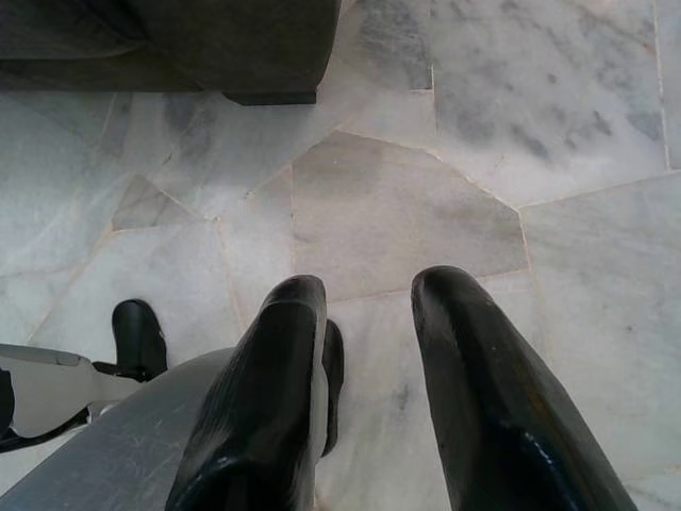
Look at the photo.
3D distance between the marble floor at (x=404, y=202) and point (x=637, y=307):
369 millimetres
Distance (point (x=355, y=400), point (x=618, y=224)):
466 millimetres
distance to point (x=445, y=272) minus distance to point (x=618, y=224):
-535 millimetres
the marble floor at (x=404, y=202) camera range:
647 millimetres
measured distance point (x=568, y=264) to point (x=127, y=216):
681 millimetres
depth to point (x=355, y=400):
622 millimetres
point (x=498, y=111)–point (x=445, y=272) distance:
635 millimetres
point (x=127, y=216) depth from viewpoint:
679 millimetres
